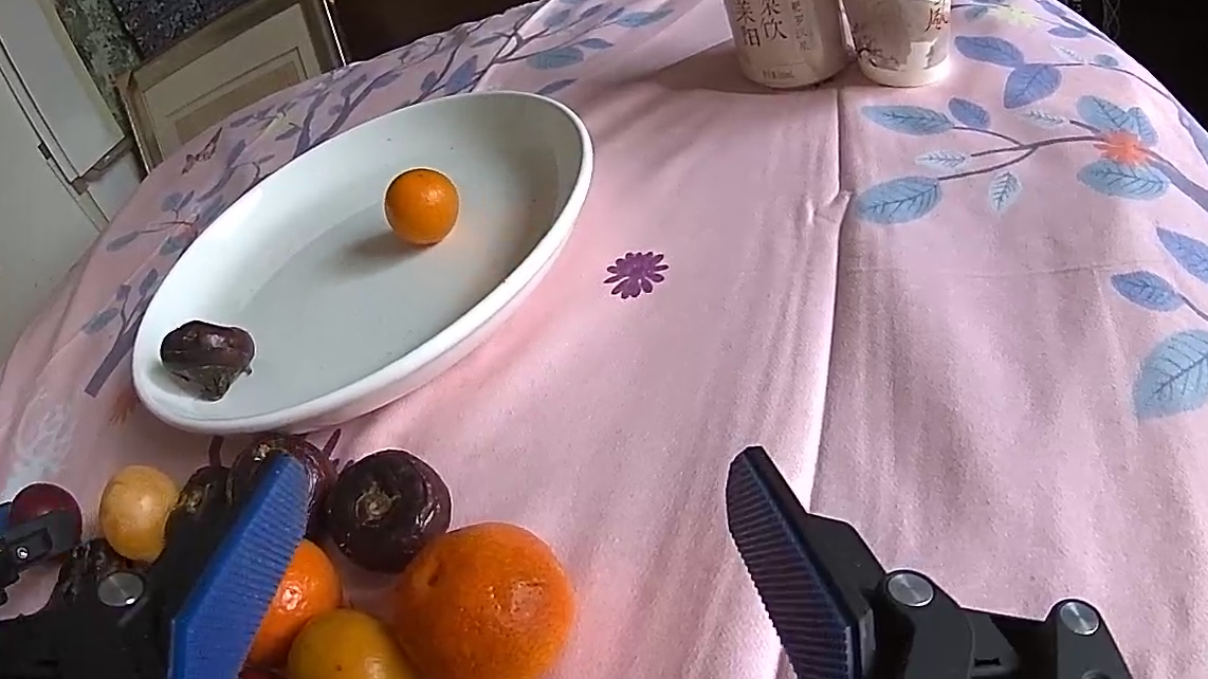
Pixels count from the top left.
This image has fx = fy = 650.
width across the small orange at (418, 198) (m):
0.036
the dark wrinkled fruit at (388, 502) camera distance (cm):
19.3
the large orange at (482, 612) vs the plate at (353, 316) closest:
large orange
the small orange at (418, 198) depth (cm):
31.1
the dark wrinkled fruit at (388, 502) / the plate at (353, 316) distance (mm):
127
